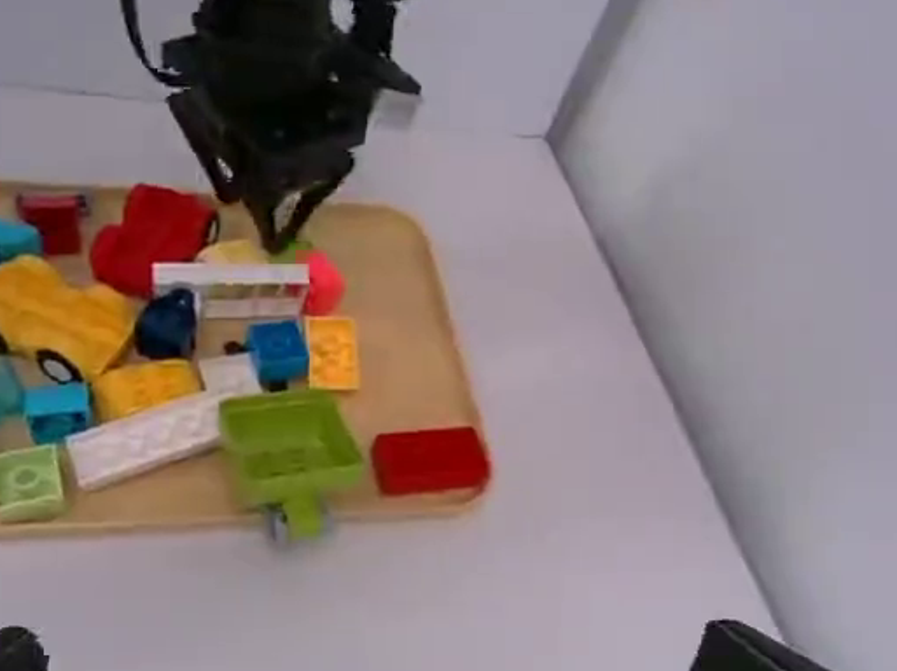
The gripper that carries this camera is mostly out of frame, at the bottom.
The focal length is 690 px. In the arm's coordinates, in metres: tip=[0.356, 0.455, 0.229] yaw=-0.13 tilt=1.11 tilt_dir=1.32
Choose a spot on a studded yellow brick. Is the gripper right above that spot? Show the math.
Studded yellow brick: pixel (144, 388)
Where the gripper would land: below the picture
Gap right in the picture ≈ -0.080 m
Gap up in the picture ≈ 0.218 m
Picture right, in the arm's axes = (cos(yaw), sin(yaw)) = (cos(-0.13), sin(-0.13)) = (0.992, -0.130)
Picture up, in the arm's axes = (-sin(yaw), cos(yaw)) = (0.130, 0.992)
Move = gap right × picture right + gap up × picture up = -0.080 × (0.992, -0.130) + 0.218 × (0.130, 0.992) = (-0.051, 0.227) m
New position = tip + move = (0.356, 0.455) + (-0.051, 0.227) = (0.305, 0.682) m
Distance to move = √((-0.051)² + 0.227²) = 0.233 m
Lined up (within 0.02 m)? 0.233 ≥ 0.02, so no
